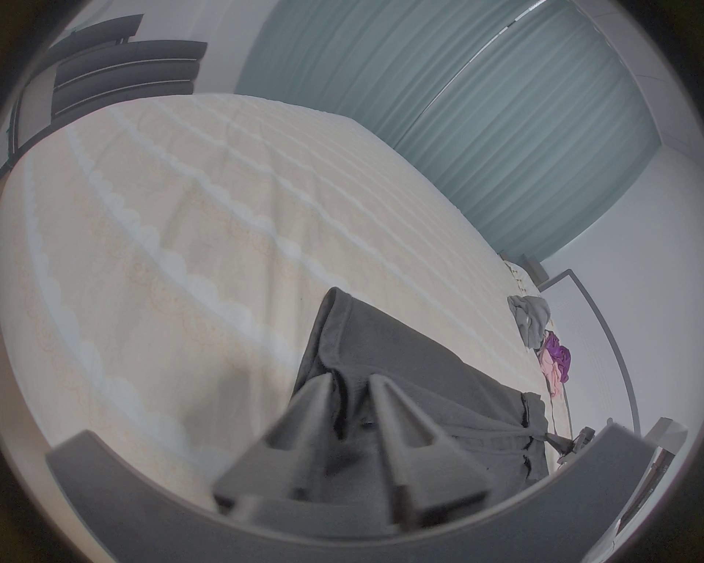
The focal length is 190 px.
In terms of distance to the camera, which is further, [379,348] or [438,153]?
[438,153]

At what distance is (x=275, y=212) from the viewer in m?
0.169

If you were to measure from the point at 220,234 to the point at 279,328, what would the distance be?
0.085 meters

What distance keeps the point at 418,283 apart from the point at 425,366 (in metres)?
0.124

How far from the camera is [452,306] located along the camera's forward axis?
27.2cm

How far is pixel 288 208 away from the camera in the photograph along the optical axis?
7.20 inches

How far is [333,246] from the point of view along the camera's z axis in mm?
191

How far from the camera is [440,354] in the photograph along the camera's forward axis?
0.552 ft

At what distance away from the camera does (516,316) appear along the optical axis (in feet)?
1.703

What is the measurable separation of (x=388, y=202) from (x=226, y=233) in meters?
0.304

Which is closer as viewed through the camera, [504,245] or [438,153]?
[438,153]

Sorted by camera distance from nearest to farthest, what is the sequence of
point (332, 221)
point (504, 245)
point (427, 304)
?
point (332, 221), point (427, 304), point (504, 245)

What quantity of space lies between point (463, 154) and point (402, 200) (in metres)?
1.243

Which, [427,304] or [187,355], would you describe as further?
[427,304]

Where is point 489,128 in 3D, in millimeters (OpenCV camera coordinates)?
(977, -1081, 921)

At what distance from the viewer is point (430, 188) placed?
858 millimetres

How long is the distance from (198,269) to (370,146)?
29.83 inches

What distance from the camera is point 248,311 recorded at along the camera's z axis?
112 millimetres

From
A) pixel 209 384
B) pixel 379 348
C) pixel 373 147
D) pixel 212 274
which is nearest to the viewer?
pixel 209 384

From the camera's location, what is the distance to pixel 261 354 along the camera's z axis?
103mm

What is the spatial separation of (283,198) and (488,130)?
161.2 cm

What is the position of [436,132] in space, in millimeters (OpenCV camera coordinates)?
(610, -1071, 1080)

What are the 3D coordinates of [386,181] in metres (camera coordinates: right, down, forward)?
(0.087, -0.246, 0.433)
